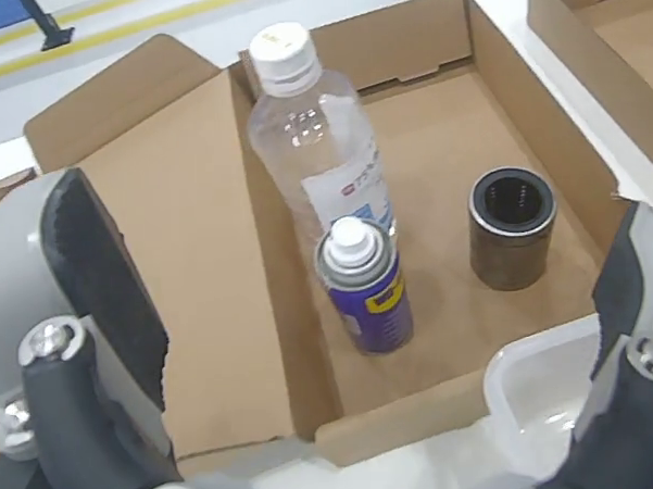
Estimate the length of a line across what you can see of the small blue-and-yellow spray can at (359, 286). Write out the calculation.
True span: about 4.1 cm
Edges: (327, 293), (402, 278)
Apparent span = sqrt((402 - 327)^2 + (293 - 278)^2) = 76 px
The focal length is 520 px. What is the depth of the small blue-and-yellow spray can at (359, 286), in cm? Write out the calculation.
Distance from the camera = focal length * true span / apparent span = 520 * 4.1 / 76 = 28.1 cm
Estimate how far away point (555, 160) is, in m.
0.377
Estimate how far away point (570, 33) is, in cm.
42.9
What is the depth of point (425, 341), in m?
0.334
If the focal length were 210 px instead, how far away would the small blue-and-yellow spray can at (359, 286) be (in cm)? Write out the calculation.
Distance from the camera = focal length * true span / apparent span = 210 * 4.1 / 76 = 11.3 cm
